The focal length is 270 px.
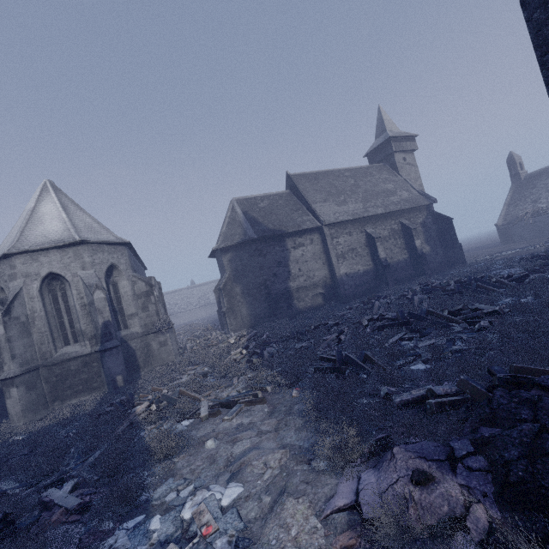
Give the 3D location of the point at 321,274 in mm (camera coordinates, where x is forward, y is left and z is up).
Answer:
(23609, -4021, 37)

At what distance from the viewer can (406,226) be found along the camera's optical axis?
84.6 ft

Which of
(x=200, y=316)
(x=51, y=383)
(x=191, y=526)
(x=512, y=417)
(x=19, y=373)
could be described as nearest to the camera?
(x=512, y=417)

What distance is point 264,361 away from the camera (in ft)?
33.0

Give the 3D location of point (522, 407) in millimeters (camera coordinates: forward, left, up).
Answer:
(3498, -3165, -1689)

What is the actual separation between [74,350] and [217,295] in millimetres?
13275

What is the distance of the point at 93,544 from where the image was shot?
402 centimetres

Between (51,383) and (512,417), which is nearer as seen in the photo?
(512,417)

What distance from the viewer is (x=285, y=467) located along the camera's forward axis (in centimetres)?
464

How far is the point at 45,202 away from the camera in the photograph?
1455 centimetres

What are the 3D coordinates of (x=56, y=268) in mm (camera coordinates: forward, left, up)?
(12922, 10277, 262)

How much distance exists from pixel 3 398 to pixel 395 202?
31121 mm

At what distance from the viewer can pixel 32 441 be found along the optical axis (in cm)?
884

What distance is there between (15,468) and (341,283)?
20892mm

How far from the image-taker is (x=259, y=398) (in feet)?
24.7

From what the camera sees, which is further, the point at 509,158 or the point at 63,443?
the point at 509,158

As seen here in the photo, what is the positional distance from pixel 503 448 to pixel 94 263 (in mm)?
15921

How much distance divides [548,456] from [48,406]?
1620cm

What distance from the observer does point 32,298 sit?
40.7ft

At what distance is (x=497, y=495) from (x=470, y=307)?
25.4 ft

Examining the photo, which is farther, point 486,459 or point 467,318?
point 467,318

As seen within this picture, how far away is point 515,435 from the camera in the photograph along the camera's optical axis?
9.98 feet

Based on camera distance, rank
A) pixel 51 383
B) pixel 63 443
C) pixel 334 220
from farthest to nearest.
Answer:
pixel 334 220 → pixel 51 383 → pixel 63 443
